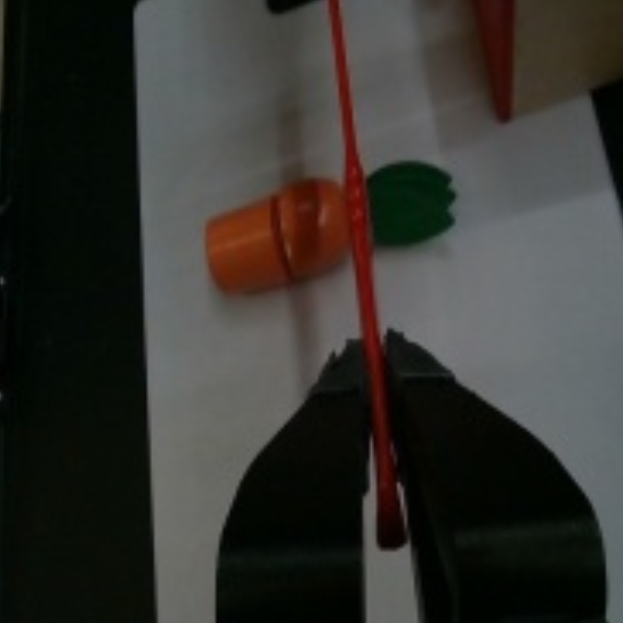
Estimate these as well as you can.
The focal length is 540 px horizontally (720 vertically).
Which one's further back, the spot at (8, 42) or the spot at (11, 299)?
The spot at (8, 42)

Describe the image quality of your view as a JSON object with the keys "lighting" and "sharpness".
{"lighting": "dim", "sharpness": "slightly blurry"}

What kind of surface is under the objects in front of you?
A flat white surface

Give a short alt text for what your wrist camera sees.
Black gripper holding a thin red tool over a toy carrot

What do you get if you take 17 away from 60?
43

